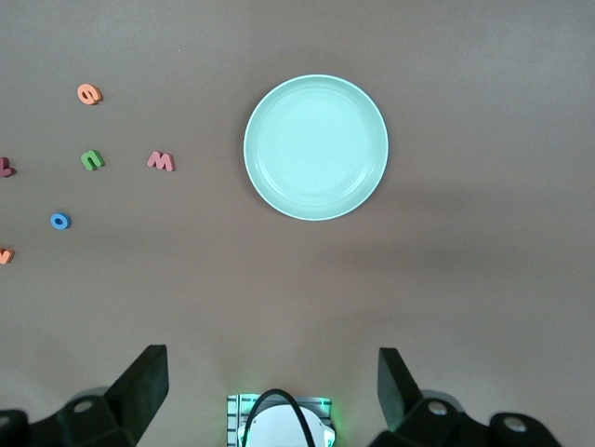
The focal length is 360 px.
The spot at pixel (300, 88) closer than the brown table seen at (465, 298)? yes
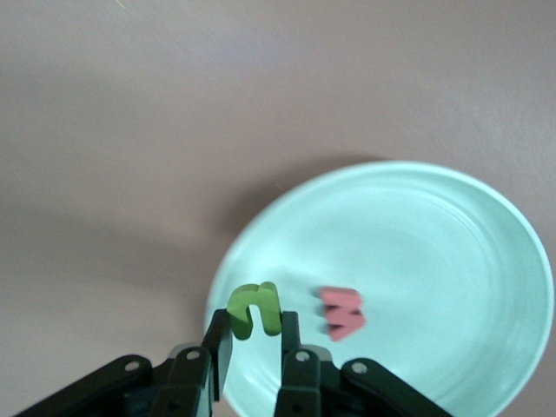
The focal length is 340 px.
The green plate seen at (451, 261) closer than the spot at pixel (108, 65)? no
